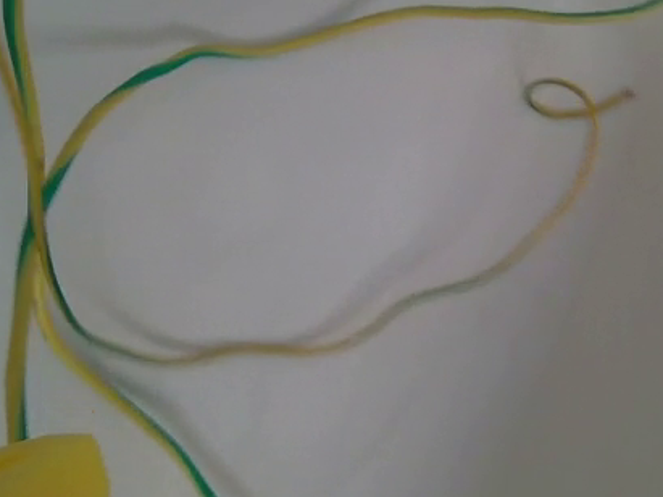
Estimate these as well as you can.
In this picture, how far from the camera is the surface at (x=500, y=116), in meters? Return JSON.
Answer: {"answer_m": 0.19}
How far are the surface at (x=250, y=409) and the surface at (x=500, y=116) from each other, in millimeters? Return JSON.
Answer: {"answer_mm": 115}
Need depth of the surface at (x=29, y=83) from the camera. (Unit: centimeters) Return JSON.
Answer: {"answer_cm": 16}
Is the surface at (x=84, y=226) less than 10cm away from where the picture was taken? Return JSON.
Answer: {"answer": false}
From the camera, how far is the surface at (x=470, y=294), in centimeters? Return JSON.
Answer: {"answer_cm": 19}
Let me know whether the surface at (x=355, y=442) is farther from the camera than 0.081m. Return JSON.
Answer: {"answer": true}
